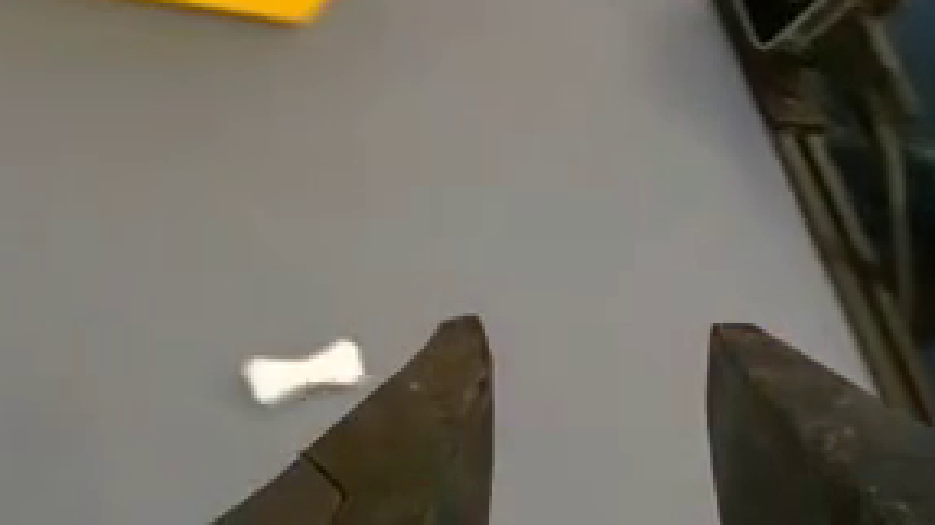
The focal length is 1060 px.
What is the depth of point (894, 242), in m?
0.314
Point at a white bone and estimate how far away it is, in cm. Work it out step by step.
Pixel: (278, 376)
Endpoints: (250, 384), (358, 362)
Apparent size = sqrt((358 - 250)^2 + (384 - 362)^2) = 110 px
Physical size: about 2.4 cm
Depth = focal length * physical size / apparent size = 1060 * 2.4 / 110 = 23.1 cm
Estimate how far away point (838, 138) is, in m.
0.334
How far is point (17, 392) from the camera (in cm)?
20.4
